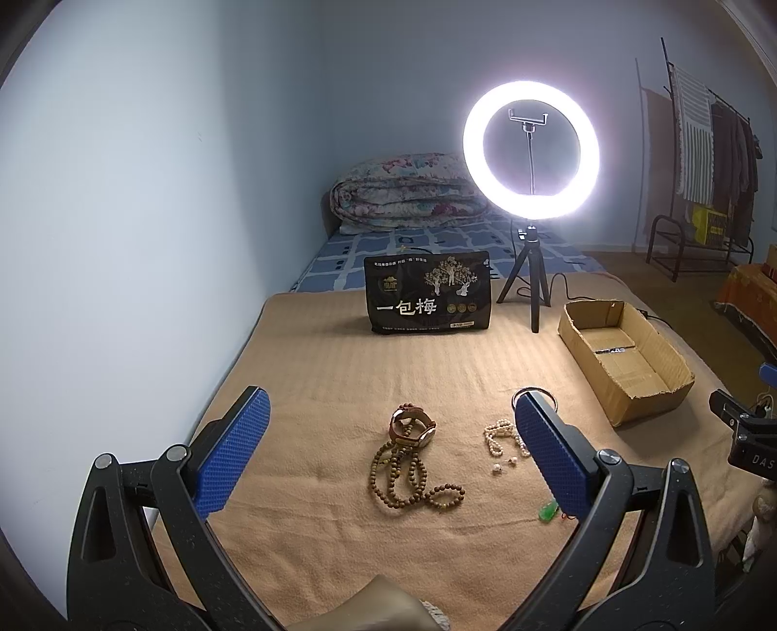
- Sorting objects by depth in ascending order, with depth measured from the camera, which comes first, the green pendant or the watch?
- the green pendant
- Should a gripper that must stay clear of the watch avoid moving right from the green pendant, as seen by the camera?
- no
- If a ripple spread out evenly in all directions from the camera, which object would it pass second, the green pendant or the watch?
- the watch
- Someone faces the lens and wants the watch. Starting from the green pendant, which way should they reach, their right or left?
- right
